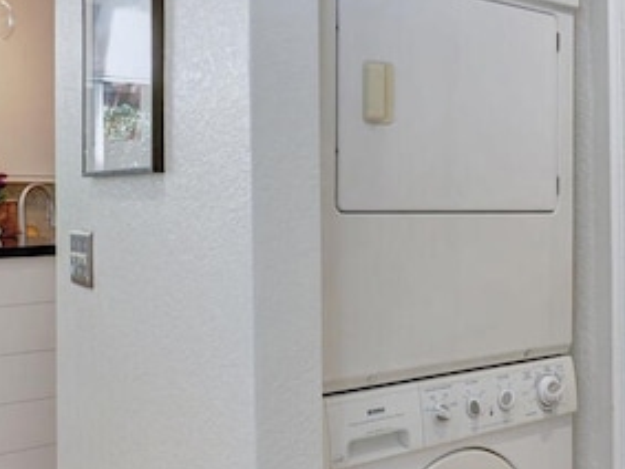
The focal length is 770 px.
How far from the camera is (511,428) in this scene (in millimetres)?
1565

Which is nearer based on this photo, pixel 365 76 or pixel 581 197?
pixel 365 76

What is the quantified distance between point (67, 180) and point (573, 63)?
120 centimetres

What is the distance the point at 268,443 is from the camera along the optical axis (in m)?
1.14

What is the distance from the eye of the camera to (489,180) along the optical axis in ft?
4.98

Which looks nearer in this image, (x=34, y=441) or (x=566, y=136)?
(x=566, y=136)

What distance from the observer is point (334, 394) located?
1.32m

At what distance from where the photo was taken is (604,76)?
5.52 ft

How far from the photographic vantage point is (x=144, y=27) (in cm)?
139

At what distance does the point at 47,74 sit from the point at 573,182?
3.36 m

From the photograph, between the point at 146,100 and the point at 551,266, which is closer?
the point at 146,100

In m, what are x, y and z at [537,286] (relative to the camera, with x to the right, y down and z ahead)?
(0.47, 0.11, 1.61)

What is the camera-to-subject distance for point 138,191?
1.47 meters

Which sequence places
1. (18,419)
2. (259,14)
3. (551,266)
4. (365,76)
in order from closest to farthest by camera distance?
(259,14)
(365,76)
(551,266)
(18,419)

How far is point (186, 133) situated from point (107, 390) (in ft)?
2.10

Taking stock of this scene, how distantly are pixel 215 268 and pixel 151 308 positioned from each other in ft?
0.90

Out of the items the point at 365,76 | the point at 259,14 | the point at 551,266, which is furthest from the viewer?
the point at 551,266

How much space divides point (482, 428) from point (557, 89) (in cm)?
73

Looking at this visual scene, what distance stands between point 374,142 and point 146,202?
0.44 meters

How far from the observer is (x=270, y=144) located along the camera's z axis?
1.14 m

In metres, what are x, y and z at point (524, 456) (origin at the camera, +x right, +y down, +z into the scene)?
(0.44, 0.46, 1.59)

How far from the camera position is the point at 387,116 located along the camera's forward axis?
53.8 inches

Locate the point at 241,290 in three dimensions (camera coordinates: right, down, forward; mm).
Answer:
(-106, 85, 1149)
